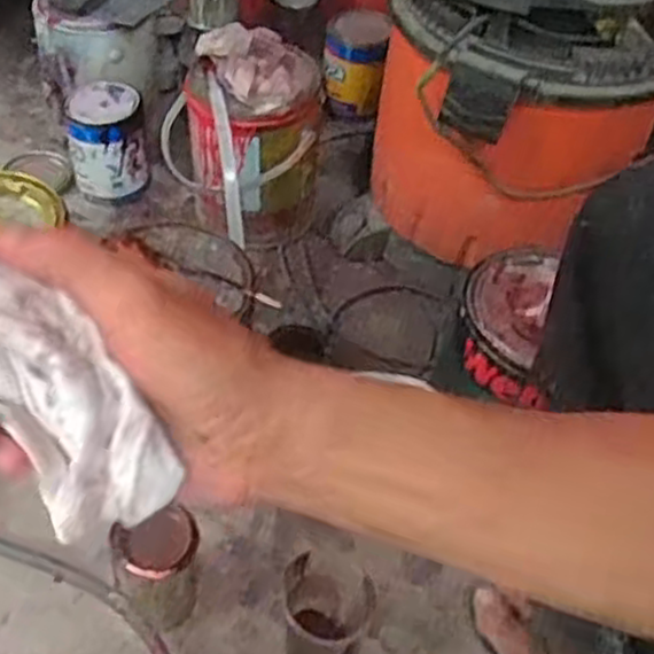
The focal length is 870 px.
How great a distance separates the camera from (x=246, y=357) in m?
0.329

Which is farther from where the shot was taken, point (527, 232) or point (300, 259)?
point (300, 259)

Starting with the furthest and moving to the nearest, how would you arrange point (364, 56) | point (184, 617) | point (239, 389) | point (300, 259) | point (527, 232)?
point (364, 56) > point (300, 259) > point (527, 232) > point (184, 617) > point (239, 389)

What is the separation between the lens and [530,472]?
1.135 ft

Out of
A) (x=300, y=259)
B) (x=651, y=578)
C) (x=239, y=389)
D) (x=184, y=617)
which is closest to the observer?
(x=239, y=389)

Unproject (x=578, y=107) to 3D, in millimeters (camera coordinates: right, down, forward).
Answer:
(241, -214, 856)

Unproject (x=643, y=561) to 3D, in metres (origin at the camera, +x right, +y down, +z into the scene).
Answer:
(0.116, 0.085, 0.352)

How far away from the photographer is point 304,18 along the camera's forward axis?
1.409m

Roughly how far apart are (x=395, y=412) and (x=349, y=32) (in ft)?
3.385

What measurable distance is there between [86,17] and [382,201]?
47.0 cm

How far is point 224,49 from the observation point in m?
0.982

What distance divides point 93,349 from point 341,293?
790mm

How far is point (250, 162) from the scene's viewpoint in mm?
1006

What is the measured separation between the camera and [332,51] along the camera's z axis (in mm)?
1281

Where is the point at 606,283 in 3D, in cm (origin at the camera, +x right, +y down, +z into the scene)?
(17.3, -2.9, 57.1)

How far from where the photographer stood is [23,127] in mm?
1268

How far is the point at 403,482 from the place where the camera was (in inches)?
13.44

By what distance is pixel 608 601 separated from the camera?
35.8 cm

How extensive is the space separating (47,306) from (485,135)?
0.661 meters

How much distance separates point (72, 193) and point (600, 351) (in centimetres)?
83.0

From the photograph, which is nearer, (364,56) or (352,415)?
(352,415)

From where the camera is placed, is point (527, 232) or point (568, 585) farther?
point (527, 232)

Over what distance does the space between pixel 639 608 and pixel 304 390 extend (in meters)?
0.150
